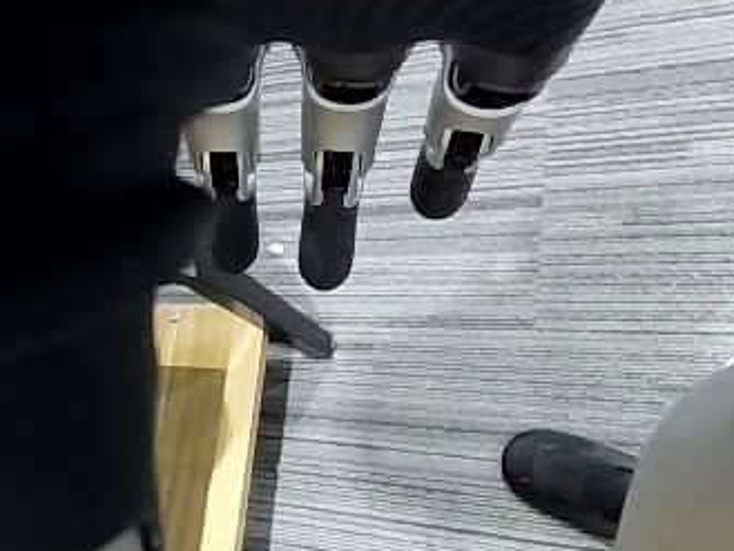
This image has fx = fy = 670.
Which is farther away in this picture, the black shoe located at (x=570, y=480) or the spot at pixel (x=574, y=195)?
the spot at pixel (x=574, y=195)
Is the spot at pixel (x=411, y=482) more than 0.9 m from where the picture was taken?
no
Distance of the spot at pixel (x=625, y=217) from the lens in metres?
0.597 m
Quick sanity check: the spot at pixel (x=235, y=340) more than 1.2 m out from the camera?
no
What's the depth of the spot at pixel (x=494, y=498) in this frame in metres?
0.559 m
whats closer to the camera the spot at pixel (x=47, y=315) or the spot at pixel (x=483, y=288)
the spot at pixel (x=47, y=315)
What's the spatial distance between the spot at pixel (x=494, y=498) and the black shoe located at (x=570, y=480) in metres?
0.066 m
